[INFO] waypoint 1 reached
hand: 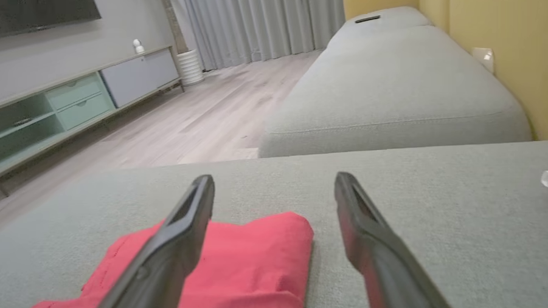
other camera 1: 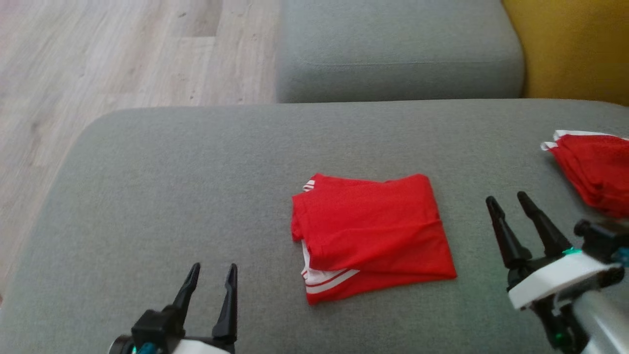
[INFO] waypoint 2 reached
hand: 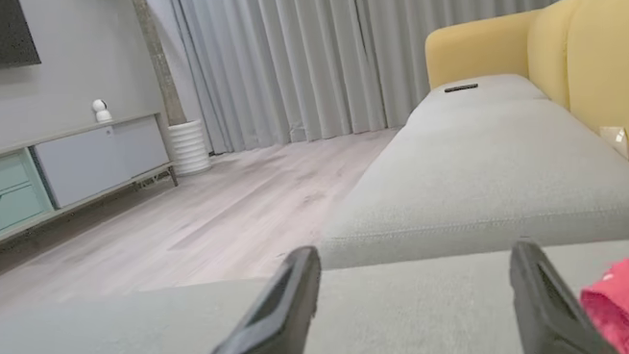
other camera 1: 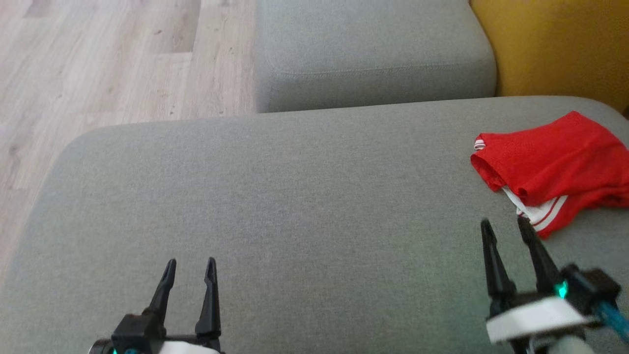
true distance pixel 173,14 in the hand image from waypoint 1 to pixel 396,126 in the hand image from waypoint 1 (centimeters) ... 352.6
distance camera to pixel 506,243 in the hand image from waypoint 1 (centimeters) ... 23.7
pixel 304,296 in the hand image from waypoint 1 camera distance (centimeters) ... 23.5
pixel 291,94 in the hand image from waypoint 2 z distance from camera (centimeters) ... 421.5
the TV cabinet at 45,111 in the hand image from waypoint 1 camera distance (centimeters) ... 195.8
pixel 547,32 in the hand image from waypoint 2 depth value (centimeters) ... 181.7
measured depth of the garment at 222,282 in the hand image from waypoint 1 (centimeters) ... 21.8
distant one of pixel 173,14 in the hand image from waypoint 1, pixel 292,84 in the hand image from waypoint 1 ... pixel 173,14 in the hand image from waypoint 1
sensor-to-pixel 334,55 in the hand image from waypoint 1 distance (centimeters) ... 116.0
